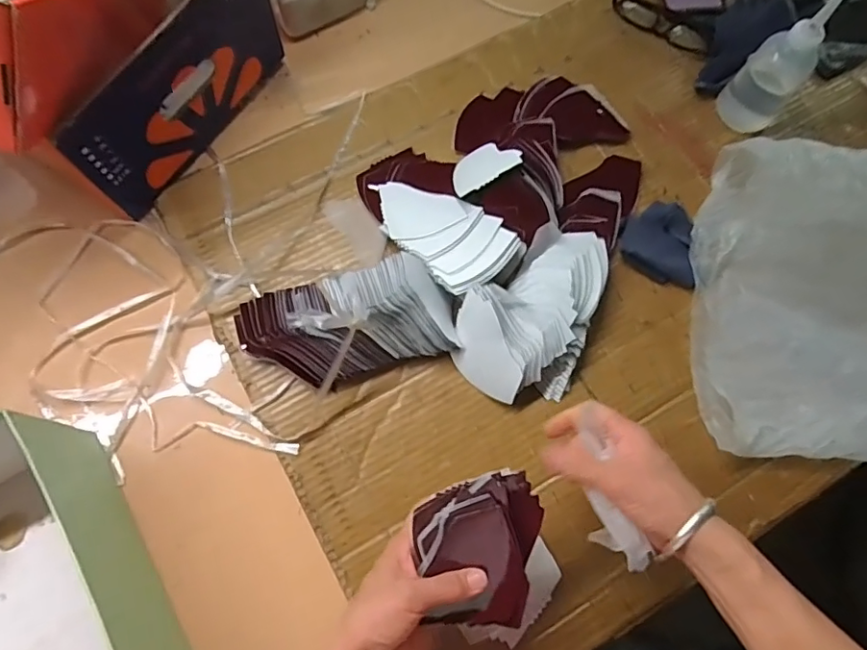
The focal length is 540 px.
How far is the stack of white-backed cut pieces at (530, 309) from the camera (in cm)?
52.0
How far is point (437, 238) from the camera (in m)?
0.513
